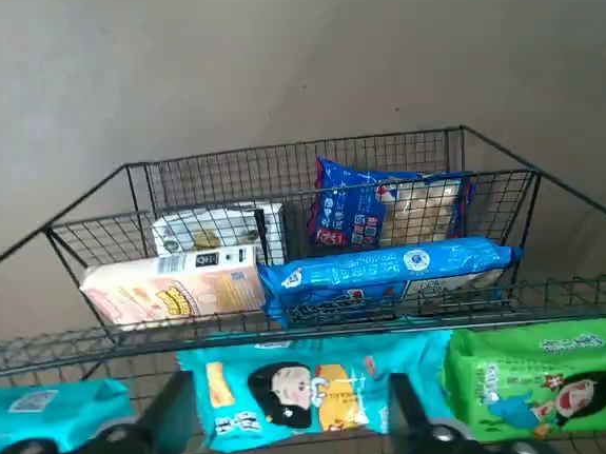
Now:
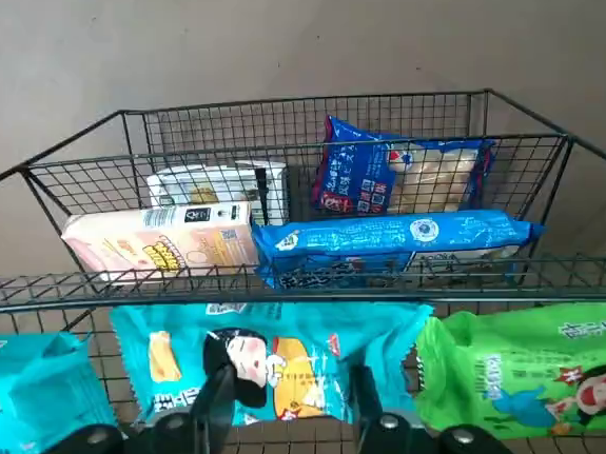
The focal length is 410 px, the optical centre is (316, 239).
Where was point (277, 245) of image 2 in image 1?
[283, 283]
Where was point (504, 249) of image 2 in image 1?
[490, 272]
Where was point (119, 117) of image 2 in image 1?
[124, 170]
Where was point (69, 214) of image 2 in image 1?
[85, 266]
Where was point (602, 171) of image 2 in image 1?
[573, 192]
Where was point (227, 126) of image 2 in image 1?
[224, 172]
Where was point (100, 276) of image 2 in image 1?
[115, 322]
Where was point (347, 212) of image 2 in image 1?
[342, 245]
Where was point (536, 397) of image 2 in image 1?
[525, 401]
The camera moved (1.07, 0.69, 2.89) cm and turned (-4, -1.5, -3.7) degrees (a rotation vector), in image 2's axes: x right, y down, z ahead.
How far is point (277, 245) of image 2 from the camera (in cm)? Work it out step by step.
Match in image 1: (283, 283)
Lens distortion: small
With the camera's turn undone = (283, 283) rotated by (4, 1.5, 3.7) degrees = (292, 252)
Parallax in x = 292 - 277 = 15 px
Pixels from centre = 292 - 316 = -24 px
Depth = (focal length × move right - pixels from centre × move ahead) / parallax = (410 × 1.07 - (-24) × 2.89) / 15 = (438.7 - (-69.36)) / 15 = 508.06 / 15 = 33.9 cm
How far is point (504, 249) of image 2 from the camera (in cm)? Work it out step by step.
Match in image 1: (490, 272)
Lens distortion: small
With the camera's turn undone = (490, 272) rotated by (4, 1.5, 3.7) degrees = (500, 255)
Parallax in y = 255 - 249 = 6 px, too small to triangulate
Estimated depth ≈ 32.6 cm
